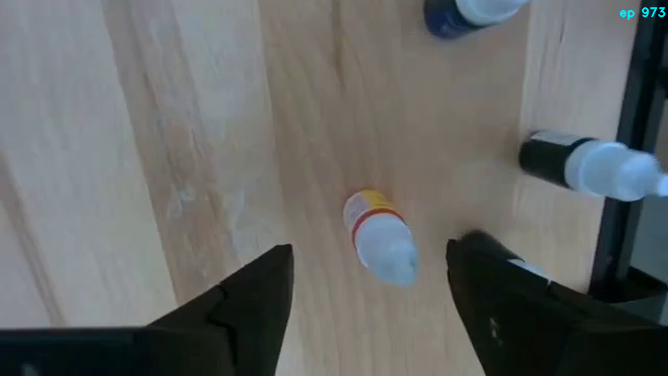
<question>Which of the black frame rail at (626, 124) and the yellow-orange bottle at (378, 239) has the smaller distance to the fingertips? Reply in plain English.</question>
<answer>Closest is the yellow-orange bottle.</answer>
